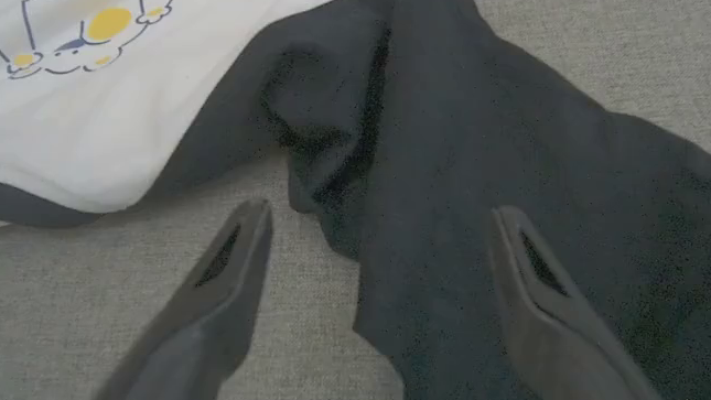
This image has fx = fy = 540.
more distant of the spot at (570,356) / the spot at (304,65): the spot at (304,65)
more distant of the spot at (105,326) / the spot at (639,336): the spot at (105,326)
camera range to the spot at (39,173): 18.9 cm
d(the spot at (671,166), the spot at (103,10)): 26.0 cm
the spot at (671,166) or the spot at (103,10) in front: the spot at (671,166)
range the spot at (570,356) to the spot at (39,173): 18.2 cm
